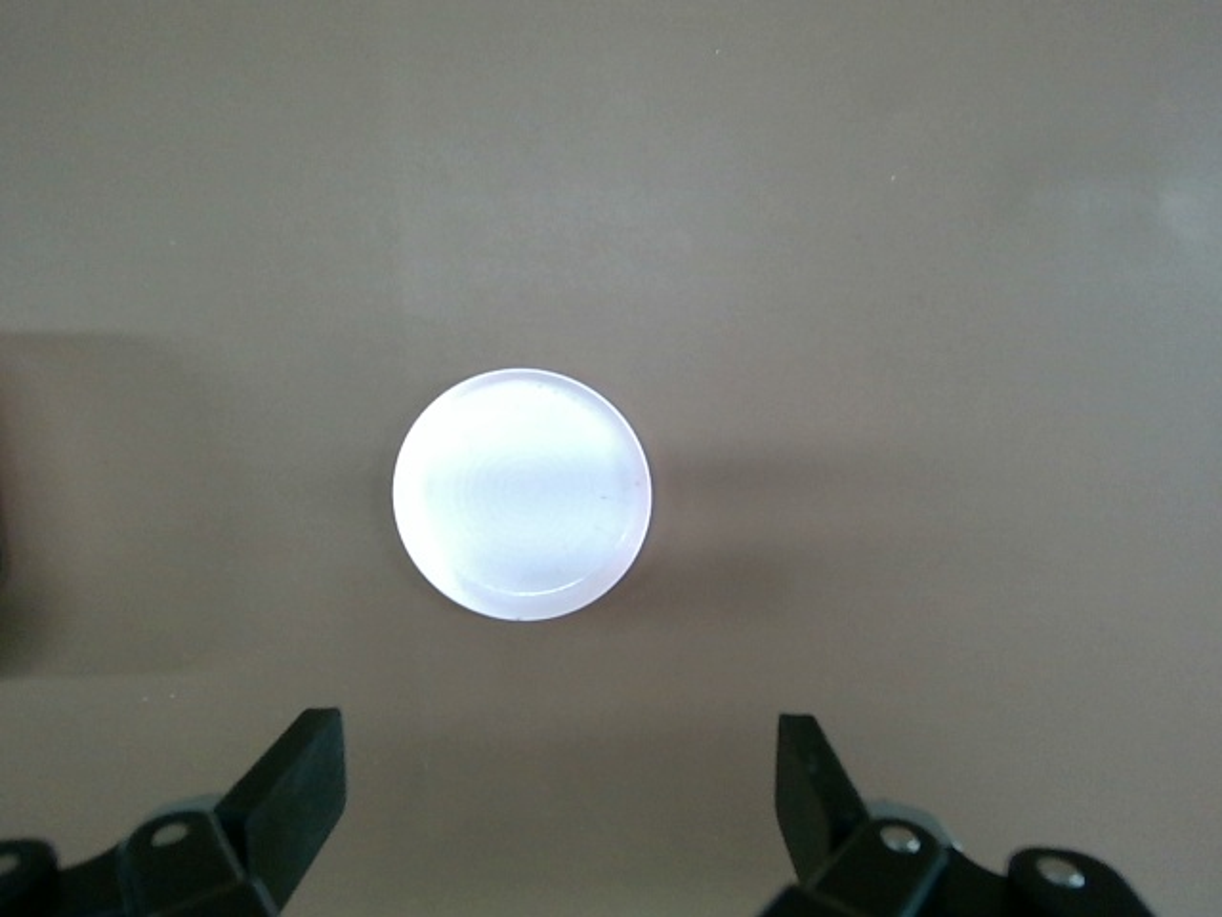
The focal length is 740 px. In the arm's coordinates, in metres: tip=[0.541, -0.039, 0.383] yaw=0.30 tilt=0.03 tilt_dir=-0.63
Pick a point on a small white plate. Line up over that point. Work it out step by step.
Small white plate: at (524, 495)
Spot straight below the gripper: (586, 471)
Gap right in the picture ≈ -0.046 m
Gap up in the picture ≈ -0.018 m
Picture right, in the arm's axes = (cos(yaw), sin(yaw)) = (cos(0.30), sin(0.30)) = (0.955, 0.296)
Picture up, in the arm's axes = (-sin(yaw), cos(yaw)) = (-0.296, 0.955)
Move = gap right × picture right + gap up × picture up = -0.046 × (0.955, 0.296) + (-0.018) × (-0.296, 0.955) = (-0.039, -0.031) m
New position = tip + move = (0.541, -0.039) + (-0.039, -0.031) = (0.502, -0.070) m
Length of the move = √((-0.039)² + (-0.031)²) = 0.050 m
Lined up to begin with (within 0.02 m)? 0.050 ≥ 0.02, so no
